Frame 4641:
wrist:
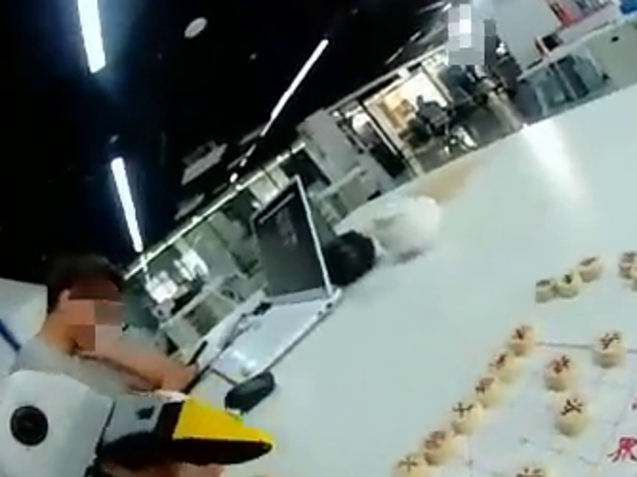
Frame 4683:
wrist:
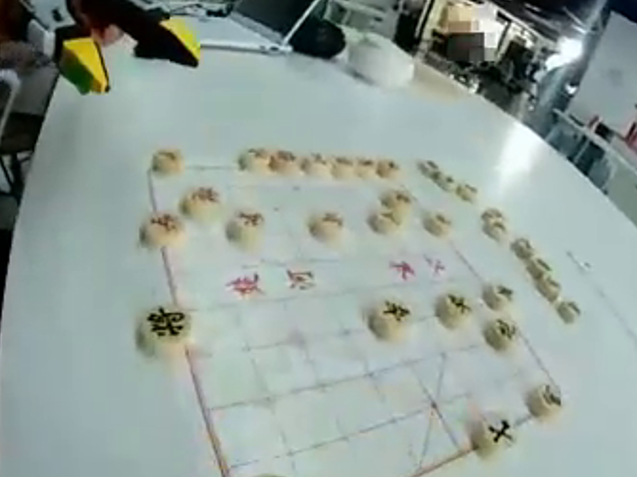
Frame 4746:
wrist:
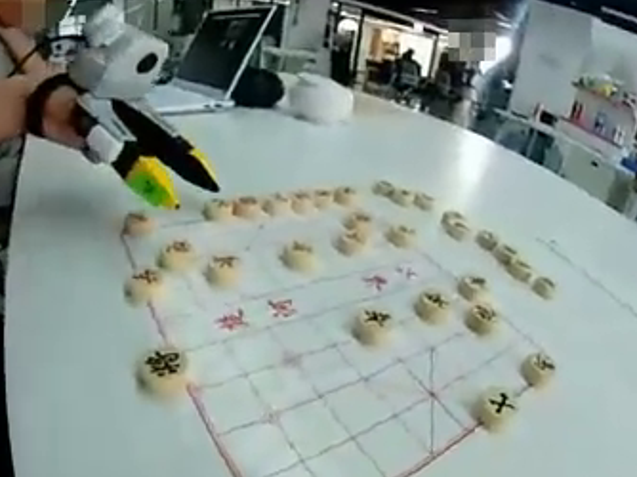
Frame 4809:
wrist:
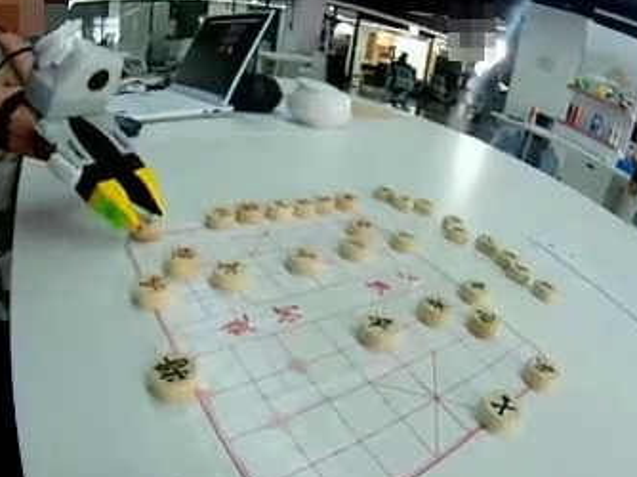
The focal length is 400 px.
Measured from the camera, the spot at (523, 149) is 3.85m away.
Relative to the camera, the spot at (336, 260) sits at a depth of 0.35m.
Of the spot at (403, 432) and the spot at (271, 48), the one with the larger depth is the spot at (271, 48).
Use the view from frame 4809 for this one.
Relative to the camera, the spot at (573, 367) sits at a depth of 0.27m.
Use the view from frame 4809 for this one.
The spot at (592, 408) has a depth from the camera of 0.23m.
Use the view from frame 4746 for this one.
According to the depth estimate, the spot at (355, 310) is 0.28m from the camera.
